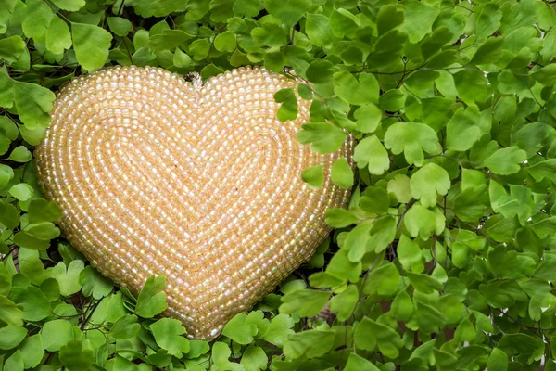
Operator: For a two-finger grasp, how wide is the beige beaded heart at (185, 186)? A rough figure will do. Reply in plain English.
Robot: The real-world width of the beige beaded heart at (185, 186) is close to 4 inches.
Operator: please estimate depth for the green leaf at (411, 141)
A rough figure will do. Reply in plain English.
Robot: From the viewpoint of this photo, the green leaf at (411, 141) is 11 inches away.
Operator: Compute the norm of the vector from the beige beaded heart at (185, 186) to the green leaf at (411, 141). A rough figure will do. Reply in plain English.
Robot: The straight-line distance between the beige beaded heart at (185, 186) and the green leaf at (411, 141) is 3 inches.
